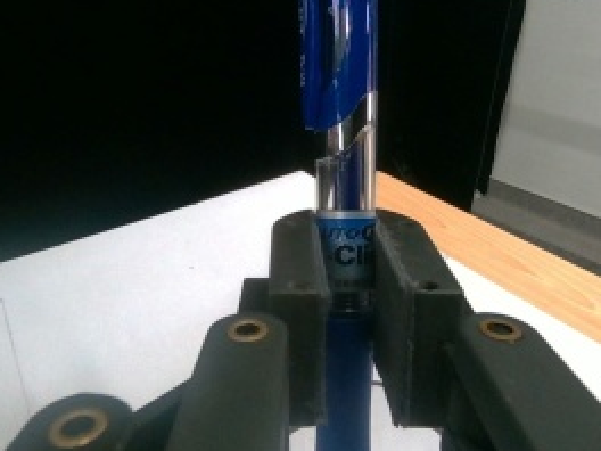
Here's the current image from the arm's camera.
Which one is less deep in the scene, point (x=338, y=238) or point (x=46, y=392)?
point (x=338, y=238)
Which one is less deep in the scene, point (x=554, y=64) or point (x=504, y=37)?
point (x=504, y=37)
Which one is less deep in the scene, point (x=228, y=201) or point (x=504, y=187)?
point (x=228, y=201)
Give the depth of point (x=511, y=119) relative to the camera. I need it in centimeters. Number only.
165.5
